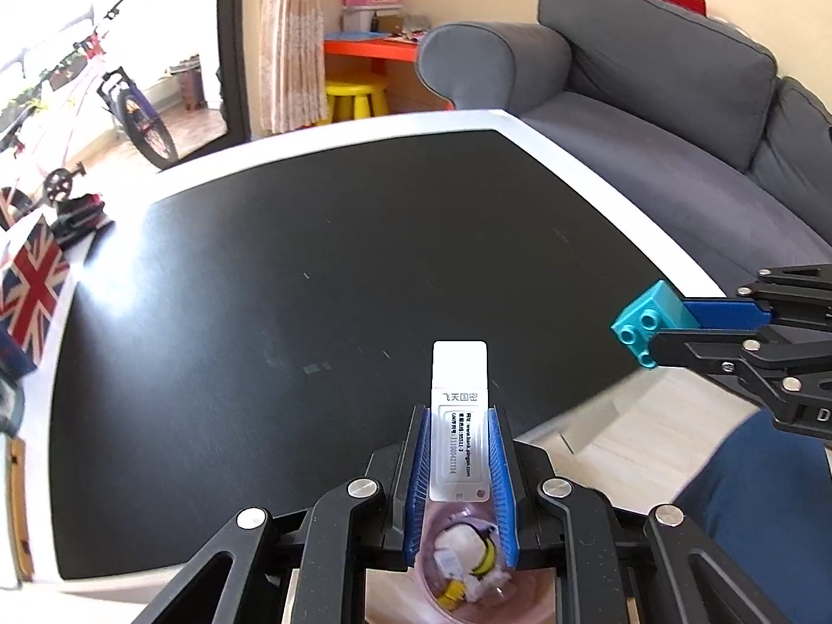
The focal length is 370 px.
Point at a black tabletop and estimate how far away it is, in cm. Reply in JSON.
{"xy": [312, 295], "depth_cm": 27.9}
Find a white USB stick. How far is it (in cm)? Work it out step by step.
Pixel: (460, 402)
Edge pixels: (459, 342), (459, 501)
Size in the image = 501 - 342 = 159 px
Physical size: about 5.6 cm
Depth = focal length * physical size / size in the image = 370 * 5.6 / 159 = 13.0 cm
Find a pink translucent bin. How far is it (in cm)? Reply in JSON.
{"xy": [486, 597], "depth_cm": 47.9}
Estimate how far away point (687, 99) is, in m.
0.770
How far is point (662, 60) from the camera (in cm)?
72.5
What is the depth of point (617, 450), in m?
0.699
